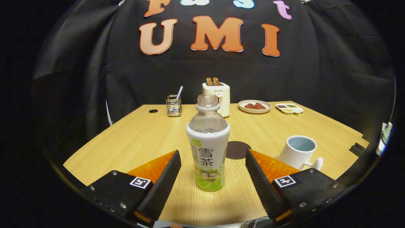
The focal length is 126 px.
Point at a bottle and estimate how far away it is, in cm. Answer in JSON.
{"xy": [208, 145], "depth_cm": 14.3}
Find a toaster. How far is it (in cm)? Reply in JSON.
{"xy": [220, 96], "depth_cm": 55.5}
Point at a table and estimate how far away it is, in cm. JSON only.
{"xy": [133, 142], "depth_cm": 34.9}
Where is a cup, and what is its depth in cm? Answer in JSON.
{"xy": [297, 153], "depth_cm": 19.7}
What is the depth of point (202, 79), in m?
0.812
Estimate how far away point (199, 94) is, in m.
0.834
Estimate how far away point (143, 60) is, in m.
0.745
